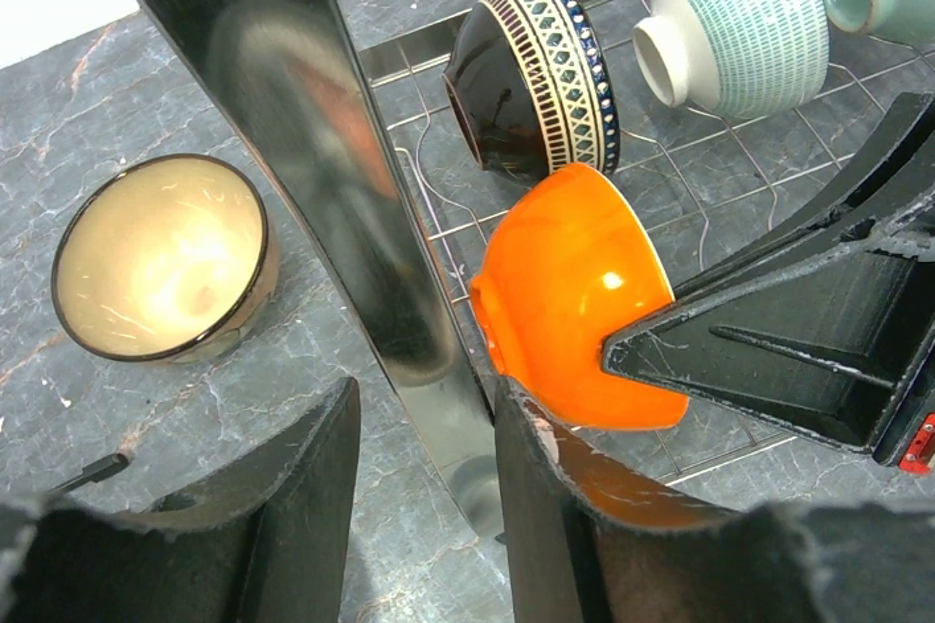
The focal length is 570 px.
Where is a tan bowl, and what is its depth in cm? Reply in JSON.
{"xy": [164, 281], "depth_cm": 36.7}
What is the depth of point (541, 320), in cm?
20.2
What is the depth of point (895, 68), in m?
0.366
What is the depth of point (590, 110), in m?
0.248
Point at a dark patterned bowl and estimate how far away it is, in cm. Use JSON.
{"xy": [529, 91], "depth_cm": 24.9}
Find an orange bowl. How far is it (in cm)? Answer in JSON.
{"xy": [569, 283], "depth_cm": 19.6}
